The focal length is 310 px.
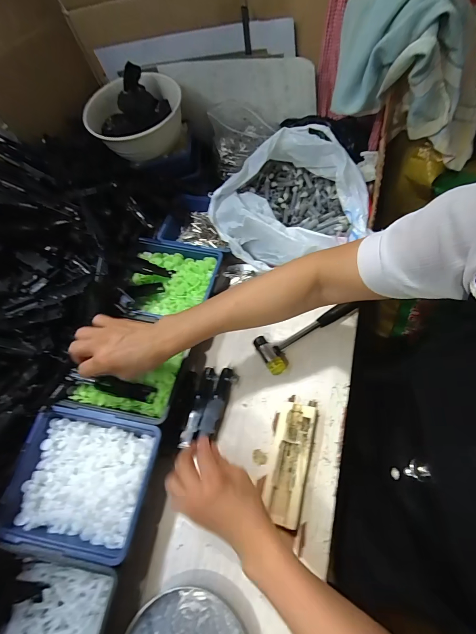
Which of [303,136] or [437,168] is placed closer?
[437,168]

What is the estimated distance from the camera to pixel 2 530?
0.37 m

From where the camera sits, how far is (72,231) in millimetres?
482

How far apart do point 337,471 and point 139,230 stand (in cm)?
47.4

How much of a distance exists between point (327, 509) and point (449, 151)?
488 mm

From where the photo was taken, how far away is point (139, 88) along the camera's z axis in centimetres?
54.5

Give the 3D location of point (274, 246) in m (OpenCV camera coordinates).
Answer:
(0.062, -0.117, 0.504)

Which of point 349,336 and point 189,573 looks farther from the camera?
point 349,336

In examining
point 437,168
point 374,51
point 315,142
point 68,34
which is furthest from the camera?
point 68,34

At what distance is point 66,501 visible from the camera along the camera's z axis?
39.2cm

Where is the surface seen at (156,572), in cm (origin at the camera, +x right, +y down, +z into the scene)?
(-9.5, 30.5, 37.8)

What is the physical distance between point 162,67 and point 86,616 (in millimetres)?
793

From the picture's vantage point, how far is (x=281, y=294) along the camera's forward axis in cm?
36.0

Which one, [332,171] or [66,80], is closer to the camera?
[332,171]

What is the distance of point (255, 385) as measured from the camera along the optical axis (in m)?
0.46

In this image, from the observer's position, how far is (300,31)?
485 millimetres

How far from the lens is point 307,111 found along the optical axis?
1.878 ft

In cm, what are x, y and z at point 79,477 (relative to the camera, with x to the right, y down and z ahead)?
(-19.6, 20.1, 40.2)

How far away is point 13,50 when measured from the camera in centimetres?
51.6

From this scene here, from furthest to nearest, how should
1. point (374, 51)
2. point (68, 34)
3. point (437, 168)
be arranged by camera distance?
point (68, 34) > point (437, 168) > point (374, 51)

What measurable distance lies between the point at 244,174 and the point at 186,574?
0.58 metres

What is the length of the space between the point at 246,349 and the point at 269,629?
32.8 cm

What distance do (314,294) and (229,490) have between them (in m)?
0.23
